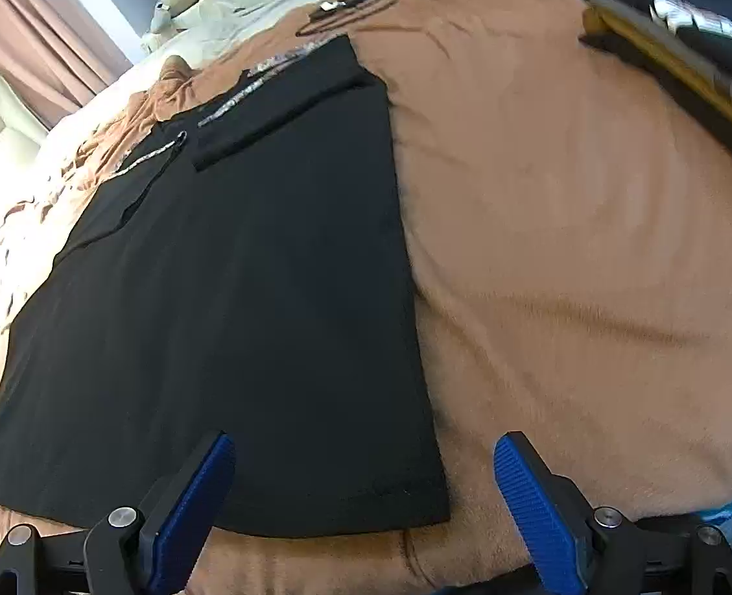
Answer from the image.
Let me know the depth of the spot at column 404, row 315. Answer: Approximately 21.8 centimetres.
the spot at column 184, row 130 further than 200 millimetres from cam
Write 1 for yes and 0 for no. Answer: 1
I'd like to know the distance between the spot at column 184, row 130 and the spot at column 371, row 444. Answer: Approximately 55.1 centimetres.
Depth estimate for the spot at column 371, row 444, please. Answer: Approximately 18.4 centimetres.
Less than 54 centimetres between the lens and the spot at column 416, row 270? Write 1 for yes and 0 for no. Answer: 1
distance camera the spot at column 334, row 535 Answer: Approximately 16.4 centimetres.
